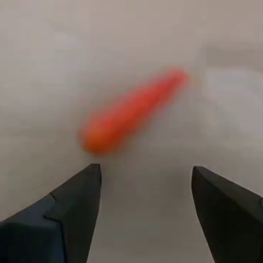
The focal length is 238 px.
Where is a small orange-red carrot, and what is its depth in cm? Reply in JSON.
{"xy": [132, 112], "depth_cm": 11.0}
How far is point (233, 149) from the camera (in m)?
0.117
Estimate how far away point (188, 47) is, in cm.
10.9
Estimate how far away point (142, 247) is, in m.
0.118
